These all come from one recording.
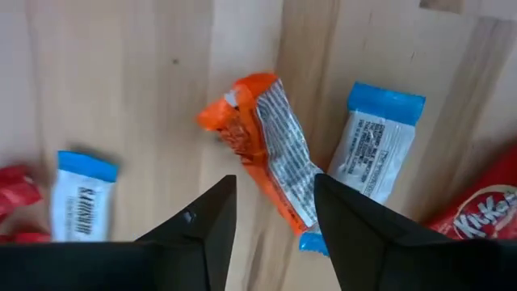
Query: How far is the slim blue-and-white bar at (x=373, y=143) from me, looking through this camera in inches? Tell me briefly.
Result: Approximately 4.7 inches.
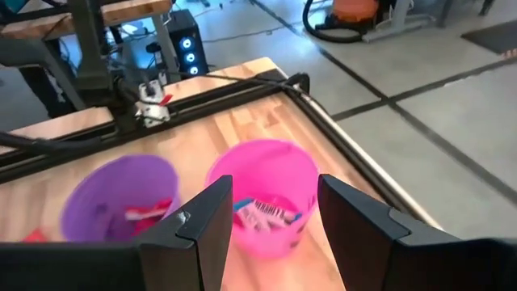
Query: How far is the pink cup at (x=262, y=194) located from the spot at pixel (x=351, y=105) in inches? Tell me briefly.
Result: Looks like 66.0 inches.
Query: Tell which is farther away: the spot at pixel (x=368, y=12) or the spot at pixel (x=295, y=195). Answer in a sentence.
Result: The spot at pixel (x=368, y=12) is further away.
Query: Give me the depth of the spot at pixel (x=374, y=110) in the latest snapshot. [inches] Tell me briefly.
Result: 73.1 inches.
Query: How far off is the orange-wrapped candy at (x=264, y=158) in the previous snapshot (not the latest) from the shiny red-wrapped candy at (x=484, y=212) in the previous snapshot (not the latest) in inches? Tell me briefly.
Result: Just about 4.1 inches.
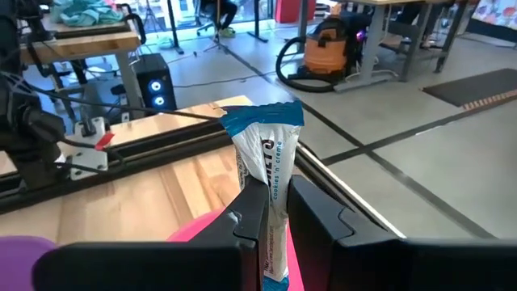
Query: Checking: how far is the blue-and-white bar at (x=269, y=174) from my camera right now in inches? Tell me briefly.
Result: Roughly 3.8 inches from the viewpoint.
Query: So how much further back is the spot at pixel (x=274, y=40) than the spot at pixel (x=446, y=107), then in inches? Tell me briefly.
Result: 69.8 inches.
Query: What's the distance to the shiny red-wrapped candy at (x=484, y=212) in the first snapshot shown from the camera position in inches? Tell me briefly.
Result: About 4.7 inches.
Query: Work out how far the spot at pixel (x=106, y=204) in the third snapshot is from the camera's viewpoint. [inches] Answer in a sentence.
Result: That's 15.0 inches.
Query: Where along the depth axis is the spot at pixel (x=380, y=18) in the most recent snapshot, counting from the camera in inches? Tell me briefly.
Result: Estimated at 91.8 inches.
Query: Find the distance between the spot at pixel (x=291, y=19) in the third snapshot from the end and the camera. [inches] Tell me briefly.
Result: 4.6 inches.
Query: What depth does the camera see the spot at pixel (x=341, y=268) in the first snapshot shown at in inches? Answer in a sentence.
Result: Its depth is about 3.2 inches.
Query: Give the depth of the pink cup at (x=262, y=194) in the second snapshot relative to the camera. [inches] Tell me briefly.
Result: Close to 17.2 inches.
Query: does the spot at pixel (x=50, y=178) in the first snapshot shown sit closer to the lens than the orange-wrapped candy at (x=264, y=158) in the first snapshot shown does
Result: no
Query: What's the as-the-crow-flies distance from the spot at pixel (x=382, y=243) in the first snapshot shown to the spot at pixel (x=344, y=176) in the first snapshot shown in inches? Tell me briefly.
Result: Best guess: 2.7 inches.
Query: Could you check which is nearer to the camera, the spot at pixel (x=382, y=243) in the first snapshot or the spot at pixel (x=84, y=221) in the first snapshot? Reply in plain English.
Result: Looks like the spot at pixel (x=382, y=243) in the first snapshot.
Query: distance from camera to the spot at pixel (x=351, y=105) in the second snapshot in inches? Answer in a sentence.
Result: I'd say 75.6 inches.
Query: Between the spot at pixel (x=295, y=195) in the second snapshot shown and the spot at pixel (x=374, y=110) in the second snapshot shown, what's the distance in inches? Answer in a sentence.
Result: That's roughly 65.7 inches.
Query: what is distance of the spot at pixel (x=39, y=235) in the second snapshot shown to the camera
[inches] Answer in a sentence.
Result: The spot at pixel (x=39, y=235) in the second snapshot shown sits about 16.7 inches away.
